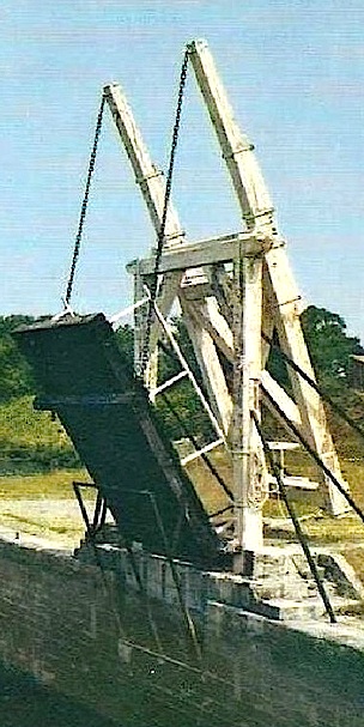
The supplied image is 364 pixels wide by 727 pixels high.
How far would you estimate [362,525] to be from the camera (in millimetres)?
18672

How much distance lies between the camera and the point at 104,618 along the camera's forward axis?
55.3ft

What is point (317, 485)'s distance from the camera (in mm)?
14930

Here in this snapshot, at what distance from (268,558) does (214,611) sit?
843mm

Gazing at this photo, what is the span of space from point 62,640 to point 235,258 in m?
6.82

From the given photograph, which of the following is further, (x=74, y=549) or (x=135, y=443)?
(x=74, y=549)

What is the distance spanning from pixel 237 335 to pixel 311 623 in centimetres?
337

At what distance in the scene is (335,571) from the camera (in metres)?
15.1

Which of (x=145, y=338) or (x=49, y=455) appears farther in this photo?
(x=49, y=455)

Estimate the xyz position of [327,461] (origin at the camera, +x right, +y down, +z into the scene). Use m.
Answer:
(1.70, 1.15, 14.90)

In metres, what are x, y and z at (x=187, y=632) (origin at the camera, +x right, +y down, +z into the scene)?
(0.06, 3.06, 14.51)

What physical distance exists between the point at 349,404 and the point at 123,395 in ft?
49.3

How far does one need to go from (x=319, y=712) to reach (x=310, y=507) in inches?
267

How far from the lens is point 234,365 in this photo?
14.5m

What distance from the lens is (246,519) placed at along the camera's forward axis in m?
14.3

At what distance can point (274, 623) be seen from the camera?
1297 centimetres

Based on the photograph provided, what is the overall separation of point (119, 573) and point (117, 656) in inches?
43.6

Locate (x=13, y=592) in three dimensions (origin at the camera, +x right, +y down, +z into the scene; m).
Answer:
(-2.67, 3.63, 20.27)

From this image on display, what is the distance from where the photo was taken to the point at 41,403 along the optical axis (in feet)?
51.6

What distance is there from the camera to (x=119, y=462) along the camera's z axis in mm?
15148

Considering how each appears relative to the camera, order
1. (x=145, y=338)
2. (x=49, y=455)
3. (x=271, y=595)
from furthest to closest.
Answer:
(x=49, y=455) → (x=145, y=338) → (x=271, y=595)

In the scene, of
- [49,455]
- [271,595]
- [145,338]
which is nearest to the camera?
[271,595]

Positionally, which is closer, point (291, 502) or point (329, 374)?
point (291, 502)
